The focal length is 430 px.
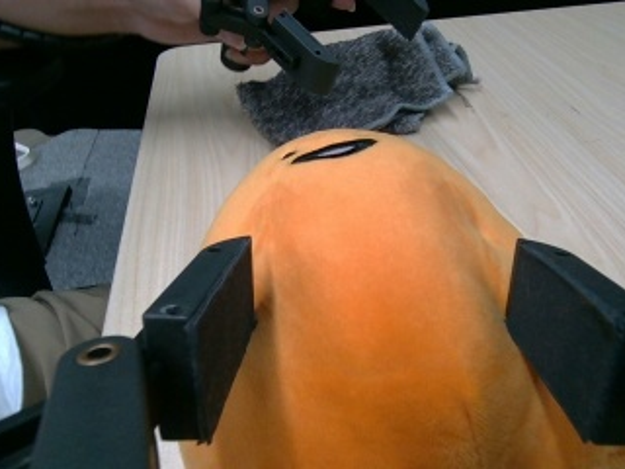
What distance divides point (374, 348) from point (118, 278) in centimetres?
19.3

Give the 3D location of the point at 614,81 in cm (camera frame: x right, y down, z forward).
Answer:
(27.2, -13.8, 36.3)

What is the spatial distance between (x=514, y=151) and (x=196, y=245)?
226 mm

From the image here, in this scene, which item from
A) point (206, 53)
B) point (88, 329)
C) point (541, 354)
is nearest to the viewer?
point (541, 354)

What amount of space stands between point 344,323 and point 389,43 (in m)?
0.295

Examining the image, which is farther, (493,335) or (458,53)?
(458,53)

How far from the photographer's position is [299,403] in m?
0.084

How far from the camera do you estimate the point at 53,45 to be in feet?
1.018

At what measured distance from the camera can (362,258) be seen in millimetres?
87

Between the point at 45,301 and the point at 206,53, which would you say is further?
the point at 206,53

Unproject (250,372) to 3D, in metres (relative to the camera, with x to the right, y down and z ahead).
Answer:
(-0.013, 0.029, 0.091)

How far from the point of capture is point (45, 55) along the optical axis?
0.336 metres

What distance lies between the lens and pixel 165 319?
0.065 m

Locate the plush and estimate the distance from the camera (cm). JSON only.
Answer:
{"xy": [383, 321], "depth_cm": 8.3}

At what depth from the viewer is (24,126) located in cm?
135.4

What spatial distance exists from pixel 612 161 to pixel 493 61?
17.2cm

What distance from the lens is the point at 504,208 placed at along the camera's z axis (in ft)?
0.832

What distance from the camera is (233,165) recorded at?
0.305 meters
